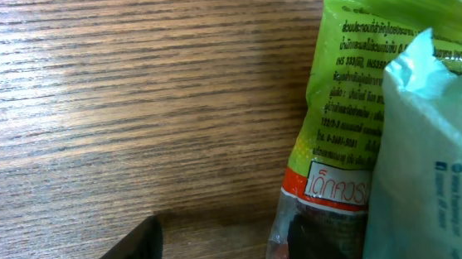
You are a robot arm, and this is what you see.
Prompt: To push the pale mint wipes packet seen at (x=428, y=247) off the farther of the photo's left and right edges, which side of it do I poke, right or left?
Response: right

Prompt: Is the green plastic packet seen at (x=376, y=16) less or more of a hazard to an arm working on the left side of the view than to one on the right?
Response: less

